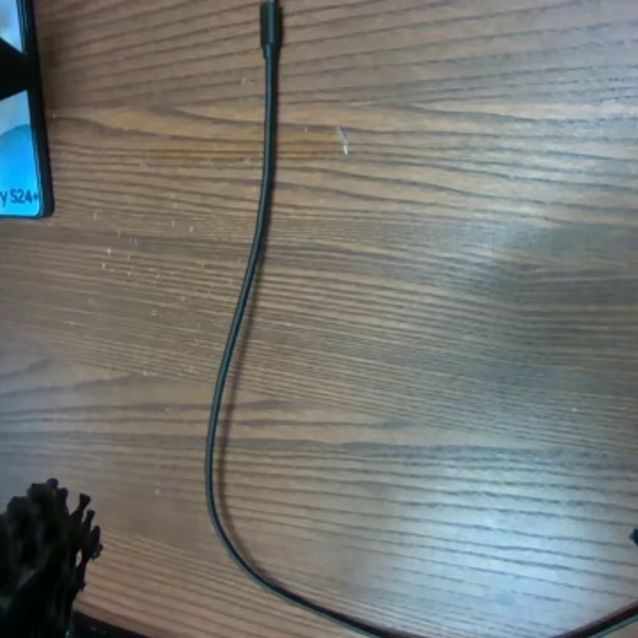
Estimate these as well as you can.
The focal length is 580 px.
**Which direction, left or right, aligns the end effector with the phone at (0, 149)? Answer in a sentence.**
Horizontally, the phone at (0, 149) is offset from the gripper to the left.

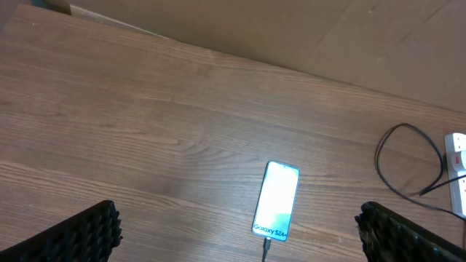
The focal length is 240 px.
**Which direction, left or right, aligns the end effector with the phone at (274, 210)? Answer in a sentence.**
Horizontally, the phone at (274, 210) is offset from the gripper to the right.

